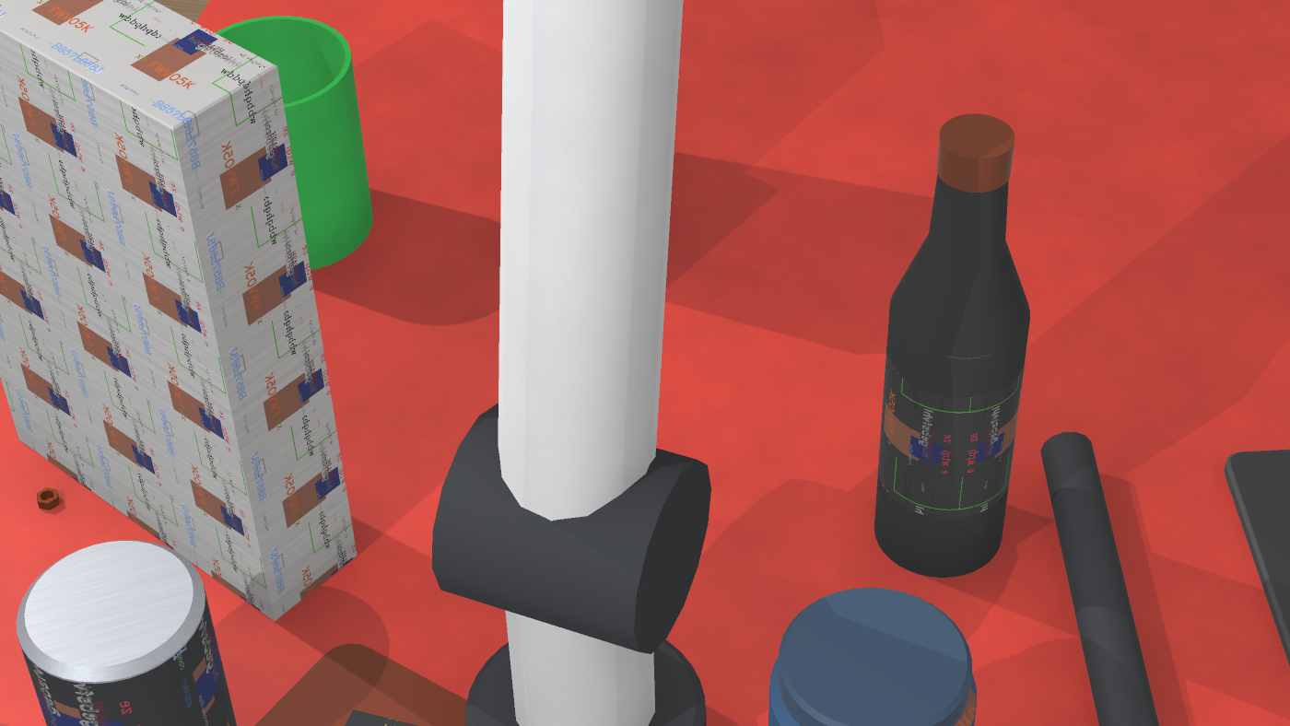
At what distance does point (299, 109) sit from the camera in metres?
1.125

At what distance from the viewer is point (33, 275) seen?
98.0 cm

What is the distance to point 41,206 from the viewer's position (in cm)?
93.5

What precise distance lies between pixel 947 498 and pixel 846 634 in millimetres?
157

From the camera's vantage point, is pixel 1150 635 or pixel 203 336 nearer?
pixel 203 336

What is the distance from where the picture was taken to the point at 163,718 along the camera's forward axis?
877mm

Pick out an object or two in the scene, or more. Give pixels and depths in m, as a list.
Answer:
- box (166, 291): 0.900 m

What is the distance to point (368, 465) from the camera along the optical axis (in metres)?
1.084

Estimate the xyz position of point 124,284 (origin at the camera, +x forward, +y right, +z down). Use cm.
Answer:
(92.2, -21.6, -3.3)

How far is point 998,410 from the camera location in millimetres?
957

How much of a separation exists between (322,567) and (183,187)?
243 mm

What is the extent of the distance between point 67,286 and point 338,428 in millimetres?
184

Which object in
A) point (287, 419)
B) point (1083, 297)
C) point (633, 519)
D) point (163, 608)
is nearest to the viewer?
point (633, 519)

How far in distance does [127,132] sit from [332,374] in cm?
30.3

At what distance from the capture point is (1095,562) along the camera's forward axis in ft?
3.260

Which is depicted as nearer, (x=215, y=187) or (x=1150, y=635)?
(x=215, y=187)

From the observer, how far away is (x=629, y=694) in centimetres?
89.1

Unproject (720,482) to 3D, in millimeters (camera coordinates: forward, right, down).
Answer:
(1071, 36, 58)
